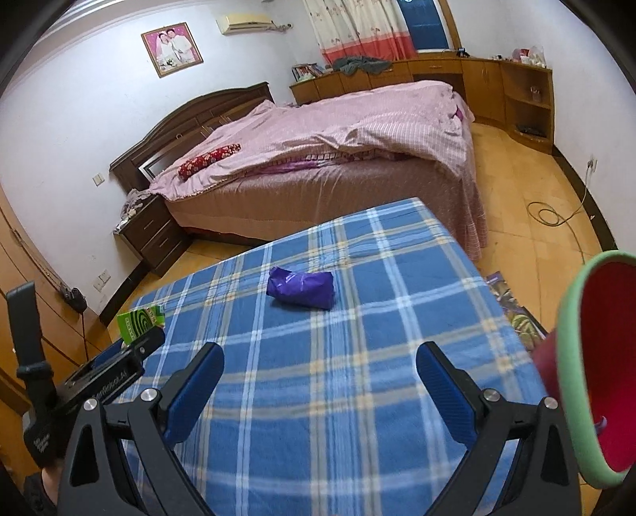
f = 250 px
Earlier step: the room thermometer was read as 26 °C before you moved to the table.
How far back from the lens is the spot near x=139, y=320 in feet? 0.6
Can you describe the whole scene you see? You are in a bedroom with white walls, facing a surface covered by a blue plaid cloth with a purple packet and a green packet on it. Behind it is a large bed with pink bedding and a dark wooden headboard, with a framed picture and an air conditioner on the wall above. Wooden cabinets run along the far side below a curtained window, and a green-rimmed bin is at the right.
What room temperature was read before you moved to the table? The room temperature was read as 26 °C.
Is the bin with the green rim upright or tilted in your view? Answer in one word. Tilted
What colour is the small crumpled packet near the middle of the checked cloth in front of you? Purple
